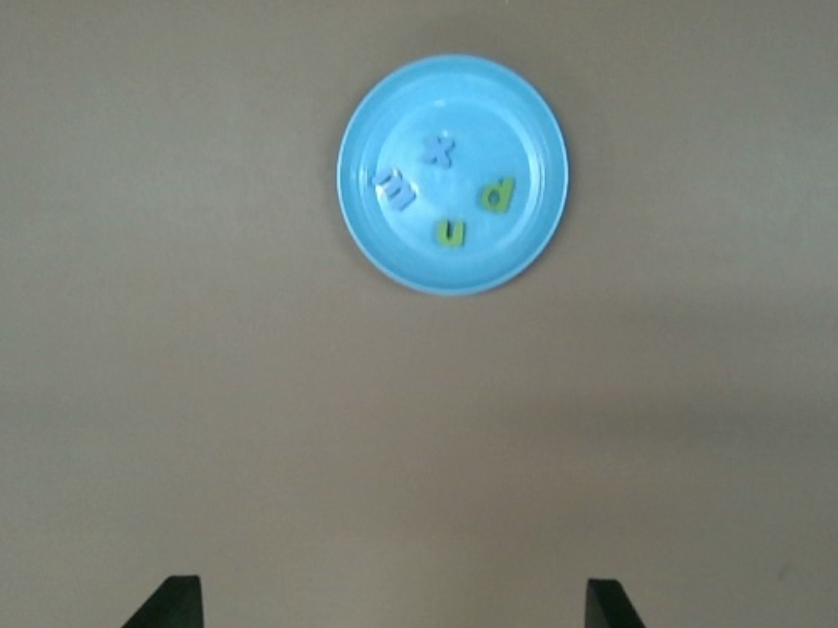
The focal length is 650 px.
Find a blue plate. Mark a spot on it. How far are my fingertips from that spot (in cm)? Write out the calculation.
Where the fingertips would meet: pixel (393, 615), depth ≈ 16.4 cm
Blue plate: pixel (453, 153), depth ≈ 57.7 cm
Ahead = object depth - fingertip depth = 57.7 - 16.4 = 41.3 cm
Right of the fingertips ≈ 2.7 cm
Down from the fingertips ≈ -25.6 cm
Distance = √(ahead² + right² + down²) = √(41.3² + 2.7² + (-25.6)²) = 48.7 cm
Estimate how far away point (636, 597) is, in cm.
65.5
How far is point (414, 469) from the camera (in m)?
0.639
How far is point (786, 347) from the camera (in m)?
0.603
